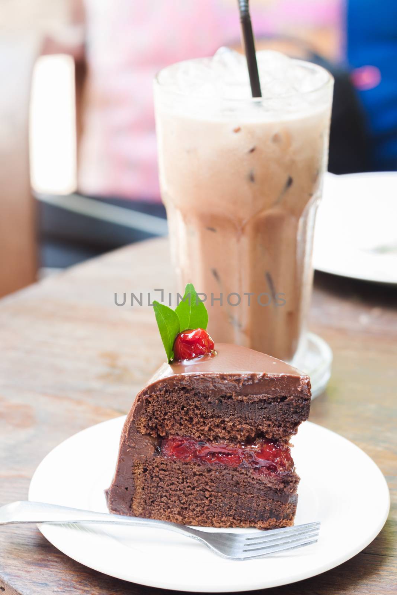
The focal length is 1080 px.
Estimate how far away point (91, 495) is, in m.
0.432
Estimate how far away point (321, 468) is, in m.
0.446
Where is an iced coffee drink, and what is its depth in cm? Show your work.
Pixel: (245, 189)
Edges: (236, 53), (257, 349)
Size in the image = √((257 − 236)² + (349 − 53)²) = 297 px
Actual size ≈ 14.4 cm
Distance from the camera = focal length × actual size / size in the image = 1080 × 14.4 / 297 = 52.4 cm
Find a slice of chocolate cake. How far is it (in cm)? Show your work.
Pixel: (214, 443)
Edges: (112, 511), (308, 377)
Size in the image = √((308 − 112)² + (511 − 377)²) = 237 px
Actual size ≈ 9.6 cm
Distance from the camera = focal length × actual size / size in the image = 1080 × 9.6 / 237 = 43.7 cm
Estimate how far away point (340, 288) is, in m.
0.640
